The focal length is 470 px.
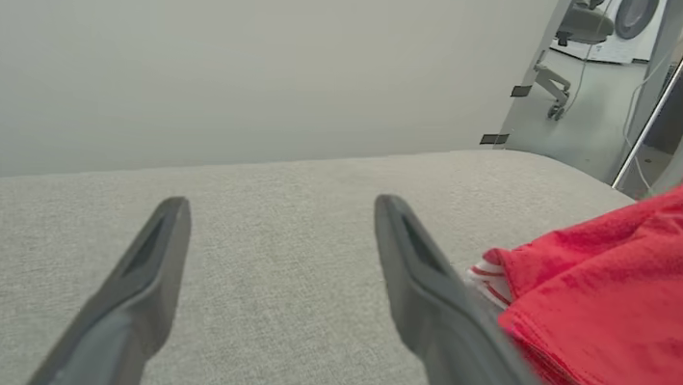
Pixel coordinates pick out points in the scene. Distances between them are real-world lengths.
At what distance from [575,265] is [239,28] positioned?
0.440 meters

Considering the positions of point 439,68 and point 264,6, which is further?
point 439,68

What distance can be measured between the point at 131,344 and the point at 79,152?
58.1 cm

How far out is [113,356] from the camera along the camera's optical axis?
65 millimetres

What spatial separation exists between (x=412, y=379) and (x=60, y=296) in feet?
0.630

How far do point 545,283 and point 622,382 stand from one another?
0.234 ft

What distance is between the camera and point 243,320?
257 mm

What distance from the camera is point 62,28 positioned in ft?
1.560

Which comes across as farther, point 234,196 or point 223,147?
point 223,147

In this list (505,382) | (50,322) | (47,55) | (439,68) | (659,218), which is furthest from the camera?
(439,68)

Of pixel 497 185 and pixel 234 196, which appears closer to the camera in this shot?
pixel 234 196

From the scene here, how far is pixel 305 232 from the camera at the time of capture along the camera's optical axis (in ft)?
1.139

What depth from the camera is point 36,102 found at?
0.503m

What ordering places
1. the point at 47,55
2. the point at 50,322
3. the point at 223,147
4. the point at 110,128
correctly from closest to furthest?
the point at 50,322 < the point at 47,55 < the point at 110,128 < the point at 223,147

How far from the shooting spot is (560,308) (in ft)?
1.079

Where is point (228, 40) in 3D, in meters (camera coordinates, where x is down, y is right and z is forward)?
(-0.191, -0.139, 0.571)

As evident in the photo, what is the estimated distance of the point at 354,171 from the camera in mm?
477

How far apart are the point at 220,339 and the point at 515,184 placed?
0.399 m

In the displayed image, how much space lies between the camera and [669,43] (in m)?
1.211

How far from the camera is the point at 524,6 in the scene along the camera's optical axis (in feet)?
2.512

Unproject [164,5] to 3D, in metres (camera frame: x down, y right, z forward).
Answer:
(-0.217, -0.202, 0.513)

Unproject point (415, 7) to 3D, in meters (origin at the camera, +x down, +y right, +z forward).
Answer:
(-0.258, 0.102, 0.671)

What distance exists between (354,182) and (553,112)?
2033 millimetres
